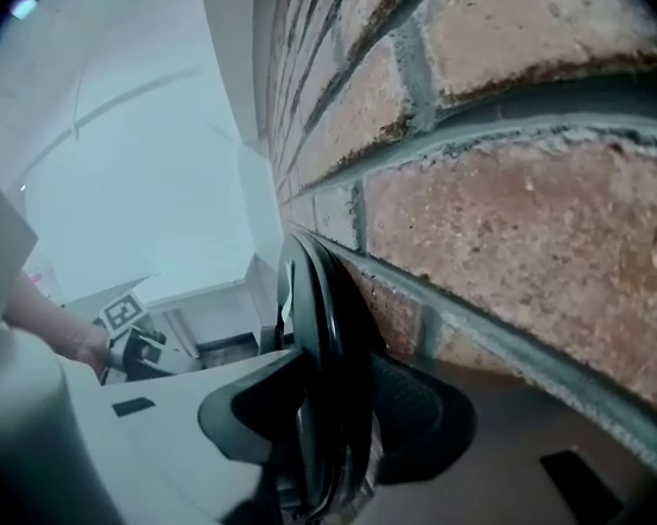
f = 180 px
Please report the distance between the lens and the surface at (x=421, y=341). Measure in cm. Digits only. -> 7.9
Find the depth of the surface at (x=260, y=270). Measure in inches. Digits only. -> 43.3
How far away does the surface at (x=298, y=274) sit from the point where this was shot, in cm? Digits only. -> 13.0
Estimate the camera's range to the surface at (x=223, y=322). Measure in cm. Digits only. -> 114.8
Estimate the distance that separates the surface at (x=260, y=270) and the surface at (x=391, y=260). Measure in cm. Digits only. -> 111.8
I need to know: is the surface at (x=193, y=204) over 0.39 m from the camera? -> Yes
